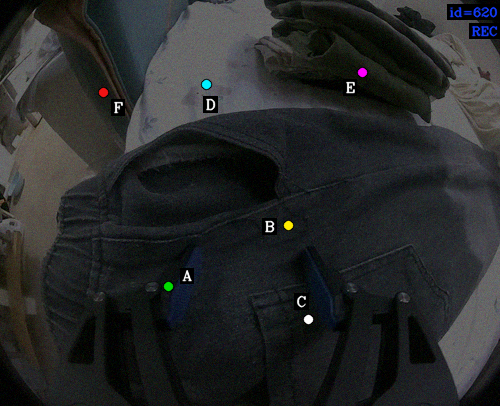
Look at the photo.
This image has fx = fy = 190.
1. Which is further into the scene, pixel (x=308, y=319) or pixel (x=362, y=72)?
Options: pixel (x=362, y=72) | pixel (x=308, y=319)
pixel (x=362, y=72)
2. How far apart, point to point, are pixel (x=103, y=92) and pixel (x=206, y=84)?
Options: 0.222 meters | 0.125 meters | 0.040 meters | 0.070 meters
0.125 meters
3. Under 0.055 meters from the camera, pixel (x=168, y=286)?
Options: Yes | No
No
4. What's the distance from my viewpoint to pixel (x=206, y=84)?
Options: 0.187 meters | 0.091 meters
0.187 meters
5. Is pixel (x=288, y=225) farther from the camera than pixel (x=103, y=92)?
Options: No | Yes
No
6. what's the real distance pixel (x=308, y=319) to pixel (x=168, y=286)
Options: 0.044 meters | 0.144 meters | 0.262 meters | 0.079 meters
0.079 meters
